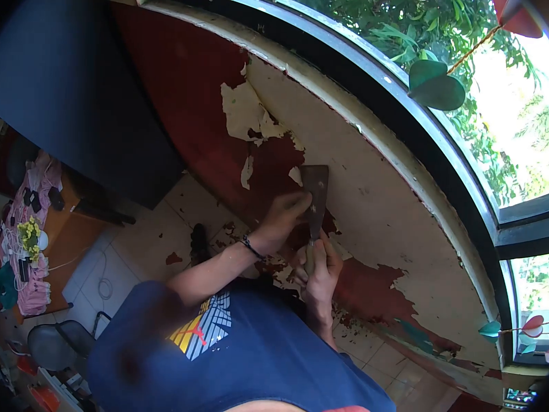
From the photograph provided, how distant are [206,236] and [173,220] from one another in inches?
11.05

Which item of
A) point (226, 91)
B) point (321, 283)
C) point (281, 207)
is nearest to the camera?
point (226, 91)

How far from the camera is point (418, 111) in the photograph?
16.9cm

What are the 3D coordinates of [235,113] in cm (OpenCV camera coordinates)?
(-5.7, -13.6, 28.5)

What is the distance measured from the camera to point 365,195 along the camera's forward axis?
0.903 feet

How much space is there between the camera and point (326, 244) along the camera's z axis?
1.077ft

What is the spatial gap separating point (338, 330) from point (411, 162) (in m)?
1.70

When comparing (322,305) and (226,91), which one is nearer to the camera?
(226,91)

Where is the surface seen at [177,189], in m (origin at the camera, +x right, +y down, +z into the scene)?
(-0.717, -0.123, 1.446)

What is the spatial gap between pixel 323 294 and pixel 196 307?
0.766ft

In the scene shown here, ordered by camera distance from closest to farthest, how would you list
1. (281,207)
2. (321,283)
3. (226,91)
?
1. (226,91)
2. (321,283)
3. (281,207)

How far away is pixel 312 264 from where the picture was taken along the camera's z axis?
330 mm

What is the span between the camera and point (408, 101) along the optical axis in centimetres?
16.9

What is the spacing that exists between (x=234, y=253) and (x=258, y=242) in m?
0.05

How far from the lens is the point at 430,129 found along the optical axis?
0.548 ft

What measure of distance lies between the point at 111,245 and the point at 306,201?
166.6 cm

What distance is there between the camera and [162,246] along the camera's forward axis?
1.36 m

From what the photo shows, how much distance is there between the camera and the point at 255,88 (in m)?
0.25

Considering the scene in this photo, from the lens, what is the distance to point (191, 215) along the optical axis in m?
1.46

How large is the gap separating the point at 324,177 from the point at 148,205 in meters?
1.49

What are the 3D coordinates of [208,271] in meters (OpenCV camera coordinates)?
(-0.118, 0.119, 0.354)
